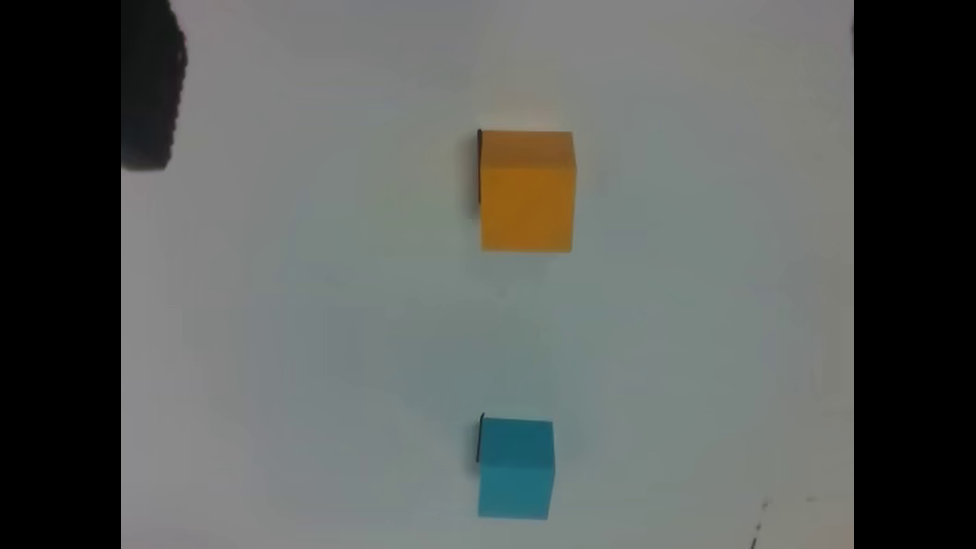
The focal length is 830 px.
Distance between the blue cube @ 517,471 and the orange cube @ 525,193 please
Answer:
174 mm
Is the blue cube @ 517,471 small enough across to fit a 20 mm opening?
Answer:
nope
